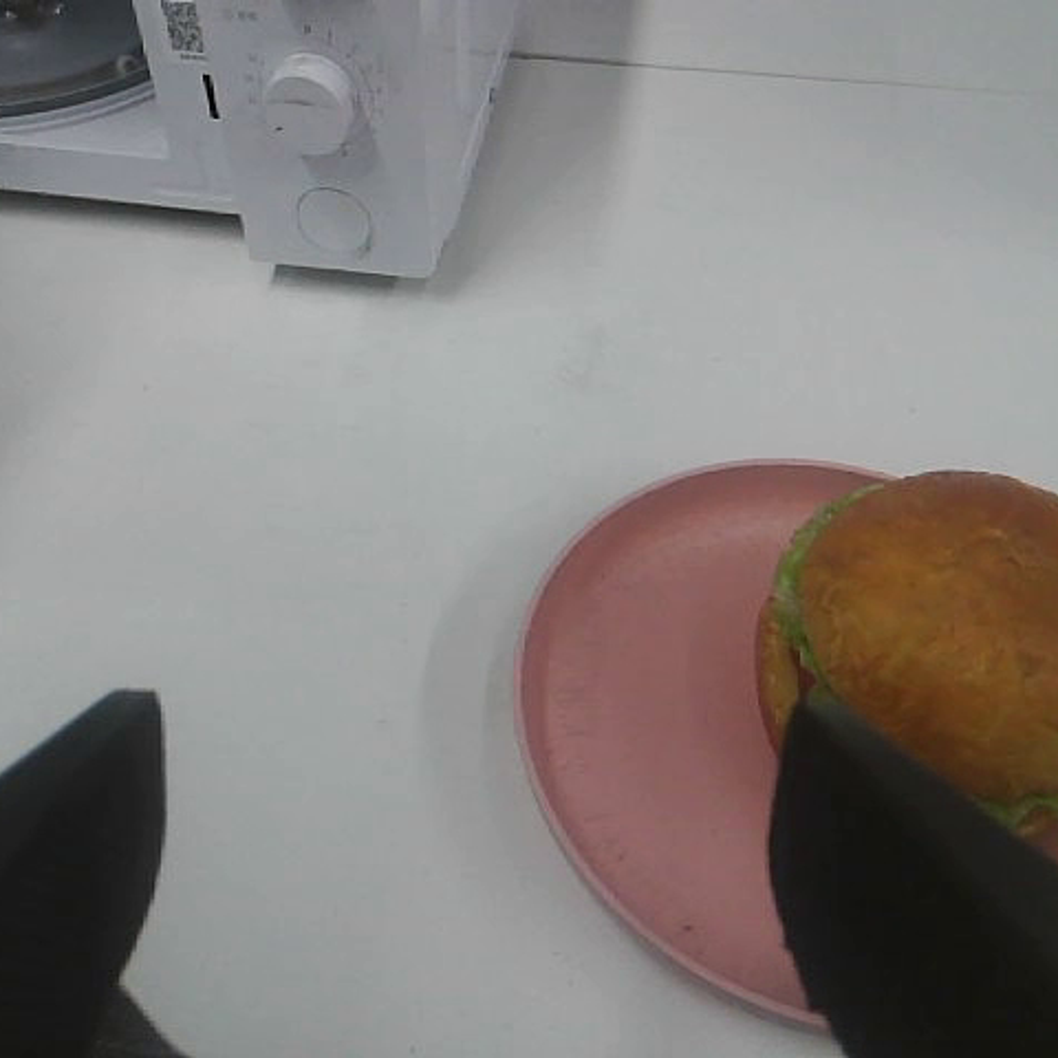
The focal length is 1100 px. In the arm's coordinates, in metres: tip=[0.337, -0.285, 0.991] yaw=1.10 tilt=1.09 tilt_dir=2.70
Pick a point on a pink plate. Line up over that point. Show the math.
Pink plate: at (655, 706)
Going straight down, the gripper lands: below the image
Offset right in the image ≈ 0.056 m
Offset up in the image ≈ 0.139 m
Image right, in the arm's axes = (cos(yaw), sin(yaw)) = (cos(1.10), sin(1.10)) = (0.454, 0.891)
Image up, in the arm's axes = (-sin(yaw), cos(yaw)) = (-0.891, 0.454)
Move = offset right * image right + offset up * image up = 0.056 * (0.454, 0.891) + 0.139 * (-0.891, 0.454) = (-0.098, 0.113) m
Goal = tip + move = (0.337, -0.285) + (-0.098, 0.113) = (0.239, -0.172) m
Length of the move = sqrt((-0.098)^2 + 0.113^2) = 0.150 m
Lined up to begin with (within 0.02 m)? 0.150 >= 0.02, so no
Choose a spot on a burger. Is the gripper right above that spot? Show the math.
Burger: at (975, 640)
Going straight down, the gripper lands: below the image
Offset right in the image ≈ 0.121 m
Offset up in the image ≈ 0.099 m
Image right, in the arm's axes = (cos(yaw), sin(yaw)) = (cos(1.10), sin(1.10)) = (0.454, 0.891)
Image up, in the arm's axes = (-sin(yaw), cos(yaw)) = (-0.891, 0.454)
Move = offset right * image right + offset up * image up = 0.121 * (0.454, 0.891) + 0.099 * (-0.891, 0.454) = (-0.033, 0.153) m
Goal = tip + move = (0.337, -0.285) + (-0.033, 0.153) = (0.304, -0.132) m
Length of the move = sqrt((-0.033)^2 + 0.153^2) = 0.157 m
Lined up (within 0.02 m)? 0.157 >= 0.02, so no
